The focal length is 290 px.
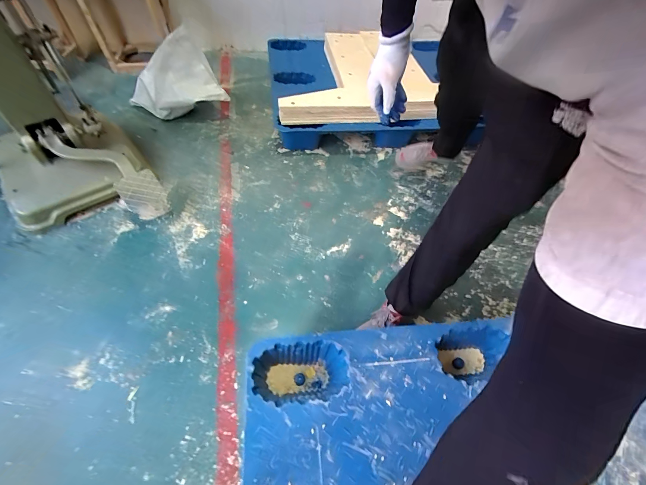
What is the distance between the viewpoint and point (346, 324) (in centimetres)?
94.0

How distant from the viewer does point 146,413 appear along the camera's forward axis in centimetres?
76.5

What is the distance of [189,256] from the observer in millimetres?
1038

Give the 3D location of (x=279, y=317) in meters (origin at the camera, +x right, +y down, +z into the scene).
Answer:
(-0.139, 0.236, 0.928)

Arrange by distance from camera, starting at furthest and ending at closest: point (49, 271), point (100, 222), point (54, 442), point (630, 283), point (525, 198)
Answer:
point (100, 222) > point (49, 271) > point (54, 442) > point (525, 198) > point (630, 283)

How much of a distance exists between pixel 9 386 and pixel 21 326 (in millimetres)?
159

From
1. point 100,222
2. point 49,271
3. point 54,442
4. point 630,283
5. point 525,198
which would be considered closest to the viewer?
point 630,283

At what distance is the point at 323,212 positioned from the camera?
120.8 cm

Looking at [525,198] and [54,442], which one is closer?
[525,198]

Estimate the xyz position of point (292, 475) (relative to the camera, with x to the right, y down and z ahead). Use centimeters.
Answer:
(-6.3, 47.1, 59.5)

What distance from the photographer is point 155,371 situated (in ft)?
2.71

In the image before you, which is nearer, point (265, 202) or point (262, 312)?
point (262, 312)

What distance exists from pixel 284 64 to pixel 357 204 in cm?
103.6

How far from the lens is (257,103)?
5.258ft

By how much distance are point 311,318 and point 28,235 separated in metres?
1.06

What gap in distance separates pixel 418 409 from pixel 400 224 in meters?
0.70

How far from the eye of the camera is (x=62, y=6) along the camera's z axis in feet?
5.35

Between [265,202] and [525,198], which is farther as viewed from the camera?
[265,202]

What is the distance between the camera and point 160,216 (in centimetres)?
112.1

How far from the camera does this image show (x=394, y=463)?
24.36 inches

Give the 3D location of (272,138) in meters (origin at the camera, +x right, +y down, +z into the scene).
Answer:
(-0.253, -0.517, 1.460)

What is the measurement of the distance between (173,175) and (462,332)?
4.009 feet

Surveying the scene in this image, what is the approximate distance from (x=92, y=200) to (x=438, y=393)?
1.30 meters
